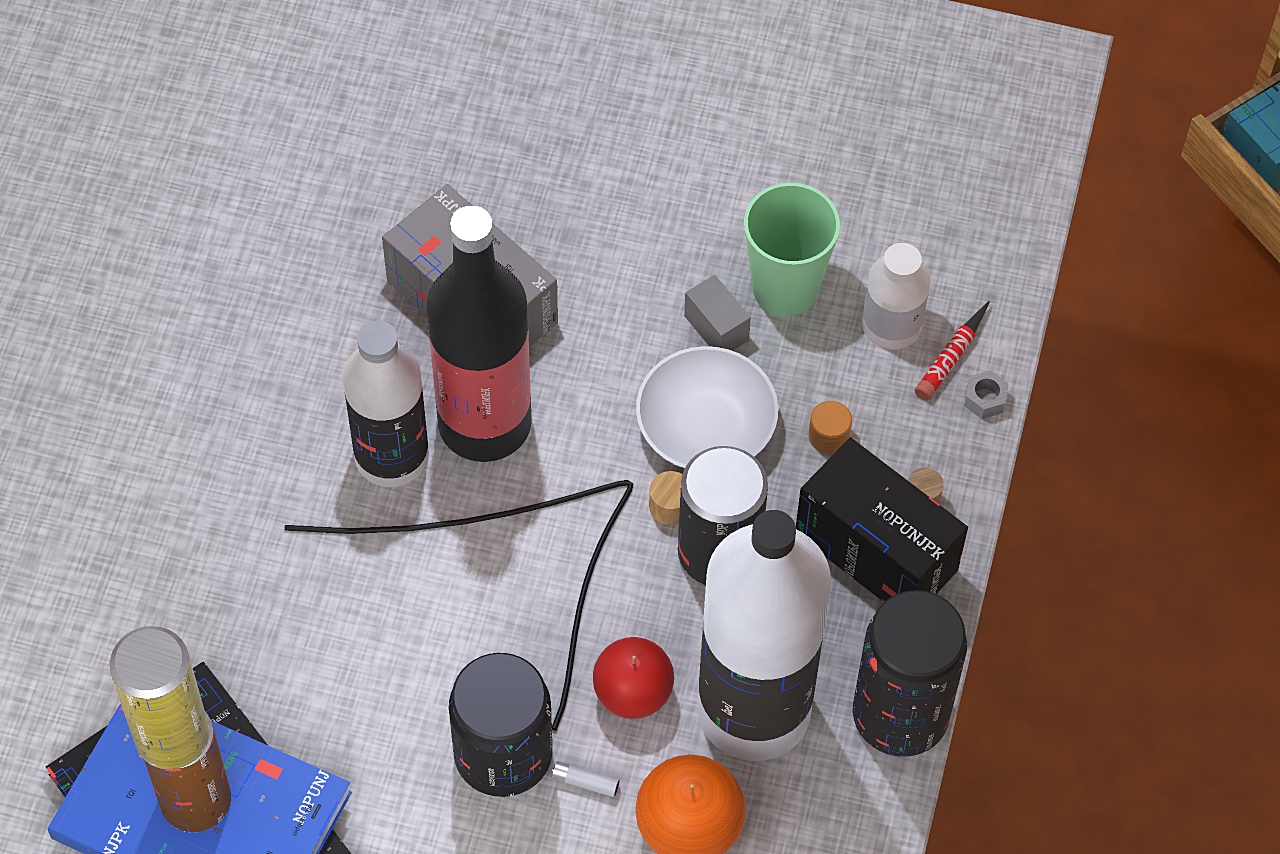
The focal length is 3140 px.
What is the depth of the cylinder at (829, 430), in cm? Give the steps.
True span ≈ 4.2 cm
Edges: (827, 452), (833, 401)
Span in the image = √((833 - 827)² + (452 - 401)²) = 51 px
Distance from the camera = focal length · true span / span in the image = 3140 · 4.2 / 51 = 258.6 cm
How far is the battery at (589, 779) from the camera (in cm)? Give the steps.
True span ≈ 5.2 cm
Edges: (552, 769), (617, 788)
Span in the image = √((617 - 552)² + (788 - 769)²) = 68 px
Distance from the camera = focal length · true span / span in the image = 3140 · 5.2 / 68 = 240.1 cm
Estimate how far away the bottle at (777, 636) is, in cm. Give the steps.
True span ≈ 8.5 cm
Edges: (703, 626), (821, 643)
Span in the image = √((821 - 703)² + (643 - 626)²) = 119 px
Distance from the camera = focal length · true span / span in the image = 3140 · 8.5 / 119 = 224.3 cm
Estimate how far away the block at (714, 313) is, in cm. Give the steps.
True span ≈ 6.0 cm
Edges: (693, 287), (740, 344)
Span in the image = √((740 - 693)² + (344 - 287)²) = 74 px
Distance from the camera = focal length · true span / span in the image = 3140 · 6.0 / 74 = 254.6 cm
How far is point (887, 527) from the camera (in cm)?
241.0
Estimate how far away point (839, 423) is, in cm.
251.0
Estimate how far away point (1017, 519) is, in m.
3.367
